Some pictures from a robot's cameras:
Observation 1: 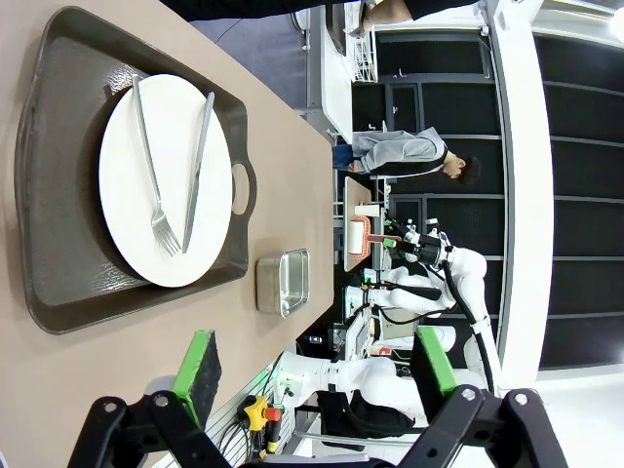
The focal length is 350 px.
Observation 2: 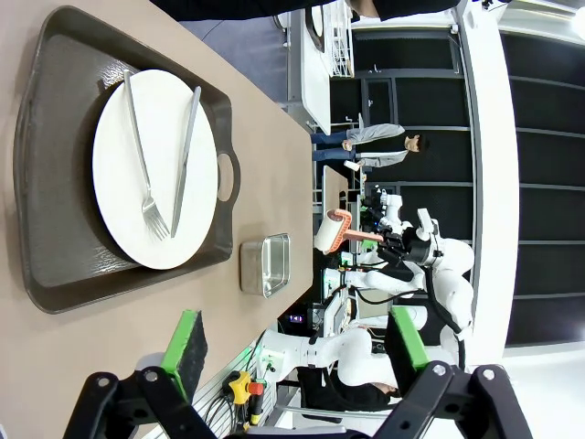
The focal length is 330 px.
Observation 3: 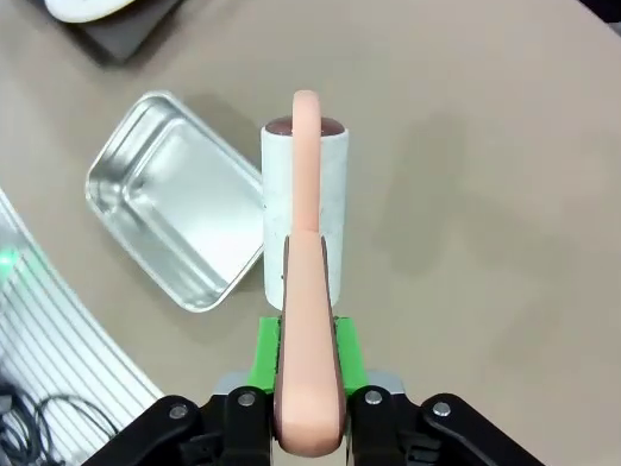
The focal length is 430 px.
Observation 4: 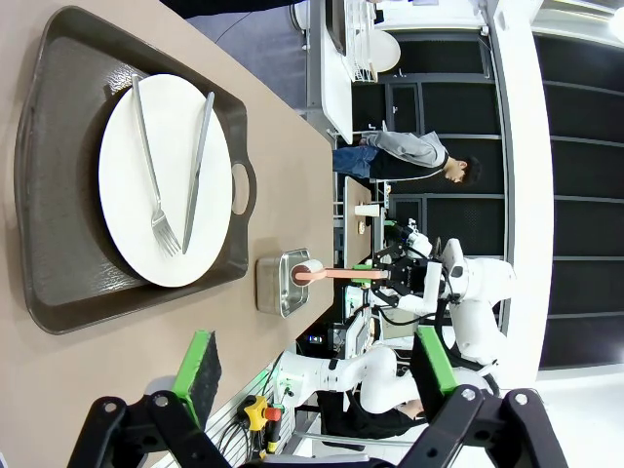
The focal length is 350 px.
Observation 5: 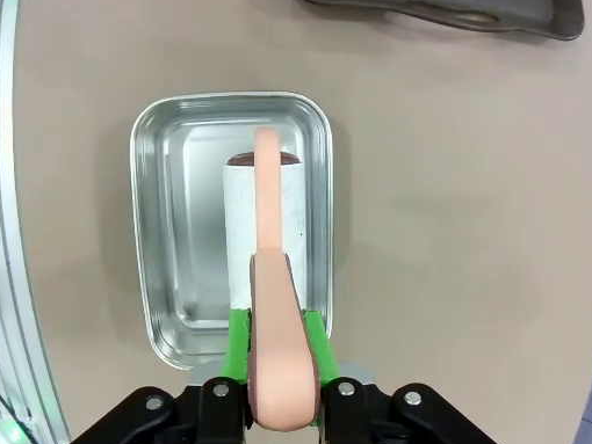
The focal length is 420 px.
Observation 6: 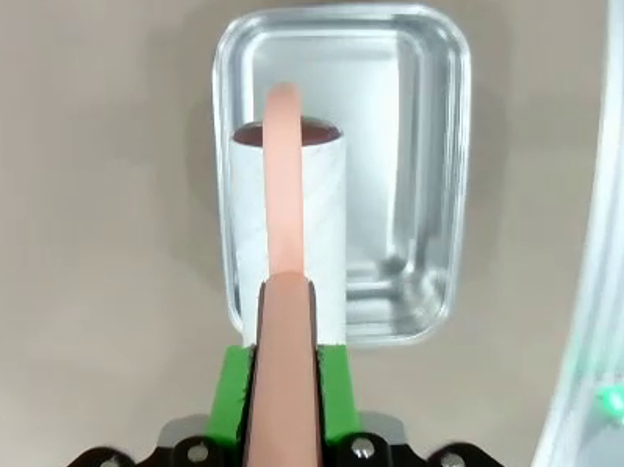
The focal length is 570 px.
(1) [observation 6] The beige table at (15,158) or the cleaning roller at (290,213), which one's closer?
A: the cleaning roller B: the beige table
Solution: A: the cleaning roller
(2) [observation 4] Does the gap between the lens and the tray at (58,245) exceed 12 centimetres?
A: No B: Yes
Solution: B: Yes
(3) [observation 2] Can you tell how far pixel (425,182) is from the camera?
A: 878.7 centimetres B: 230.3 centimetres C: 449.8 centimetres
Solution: C: 449.8 centimetres
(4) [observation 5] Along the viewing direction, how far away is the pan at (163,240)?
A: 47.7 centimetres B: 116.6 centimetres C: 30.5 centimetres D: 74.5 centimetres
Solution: C: 30.5 centimetres
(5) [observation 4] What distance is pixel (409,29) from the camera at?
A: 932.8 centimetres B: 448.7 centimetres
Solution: B: 448.7 centimetres
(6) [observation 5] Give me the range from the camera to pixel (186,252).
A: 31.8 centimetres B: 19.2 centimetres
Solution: A: 31.8 centimetres
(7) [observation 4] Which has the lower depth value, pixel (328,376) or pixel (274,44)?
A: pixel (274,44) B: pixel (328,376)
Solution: B: pixel (328,376)
